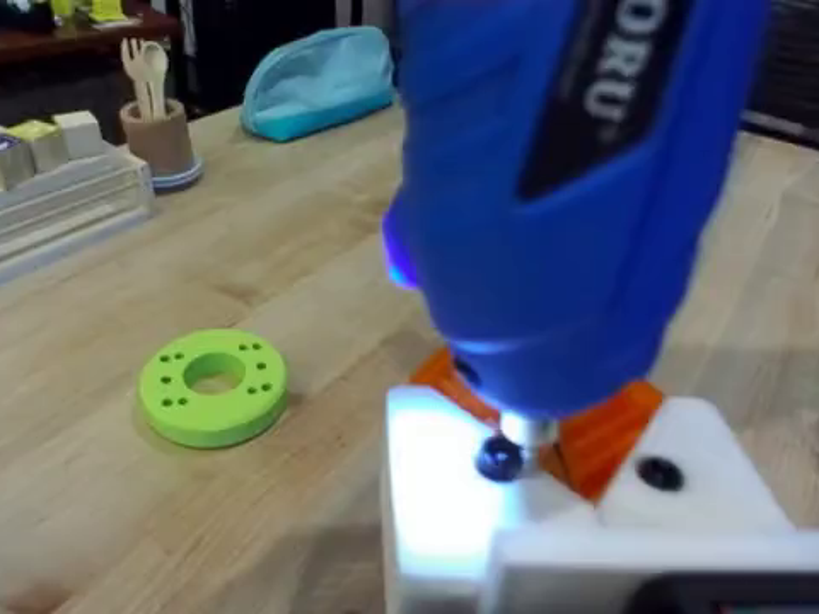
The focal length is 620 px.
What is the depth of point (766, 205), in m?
0.647
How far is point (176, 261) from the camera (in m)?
0.507
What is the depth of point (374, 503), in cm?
33.4
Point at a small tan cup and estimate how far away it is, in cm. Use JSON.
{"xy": [159, 139], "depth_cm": 57.2}
